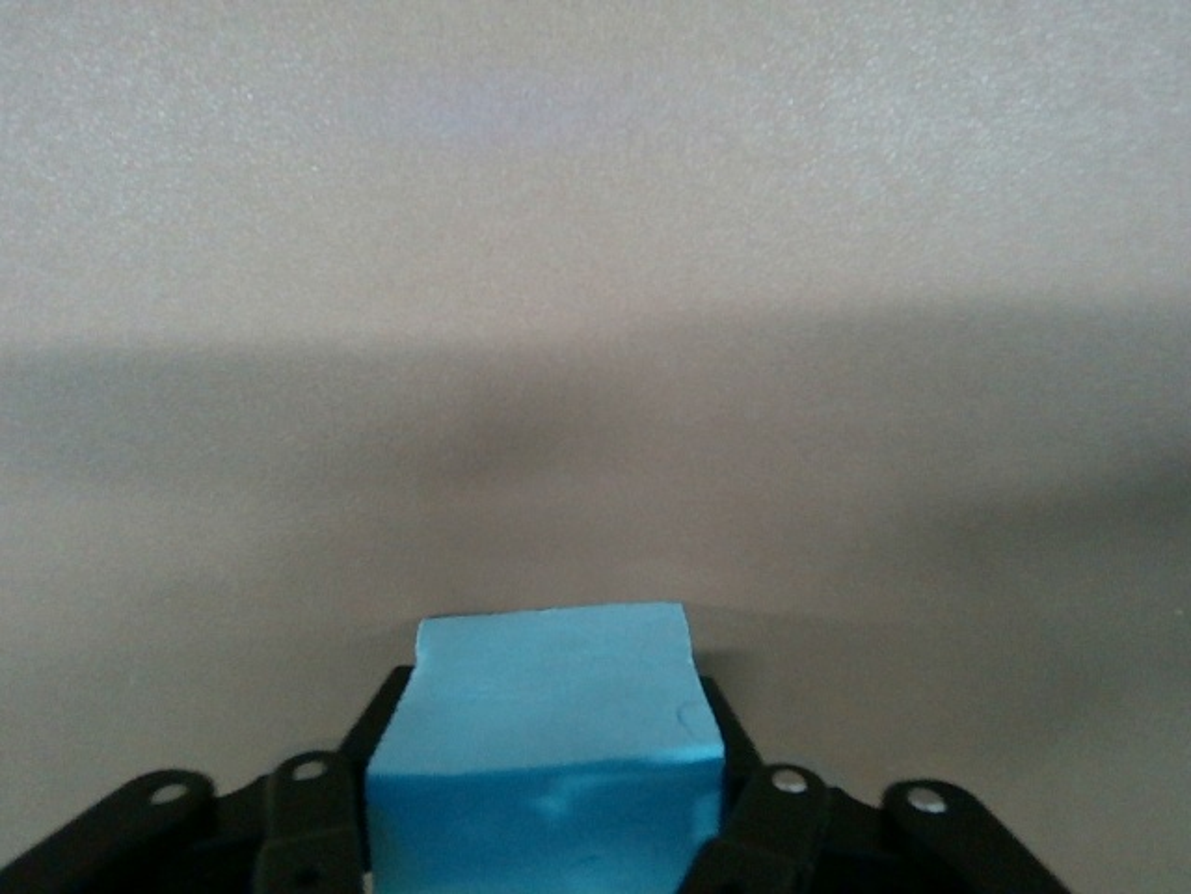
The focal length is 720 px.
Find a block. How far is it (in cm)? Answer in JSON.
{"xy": [548, 762], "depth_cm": 11.6}
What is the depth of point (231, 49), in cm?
13.4
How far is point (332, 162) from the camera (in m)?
0.140
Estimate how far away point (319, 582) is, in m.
0.164
